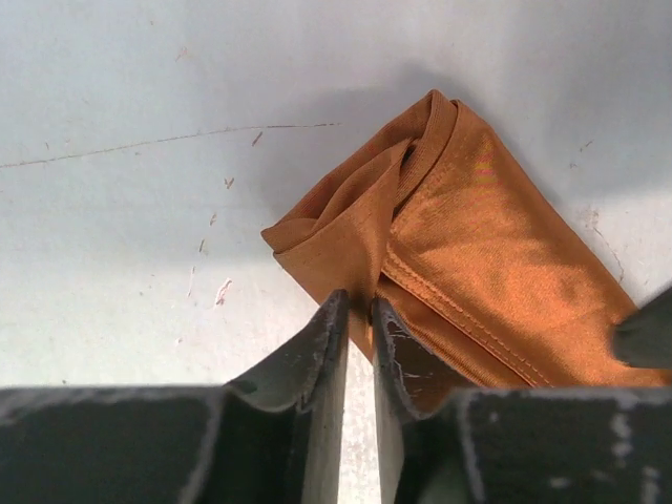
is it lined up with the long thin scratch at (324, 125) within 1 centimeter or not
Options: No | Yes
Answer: No
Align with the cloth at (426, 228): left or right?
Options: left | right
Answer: right
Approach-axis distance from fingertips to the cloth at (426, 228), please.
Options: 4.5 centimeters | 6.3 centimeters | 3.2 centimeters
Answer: 3.2 centimeters
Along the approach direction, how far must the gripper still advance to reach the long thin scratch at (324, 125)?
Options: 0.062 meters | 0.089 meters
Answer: 0.062 meters
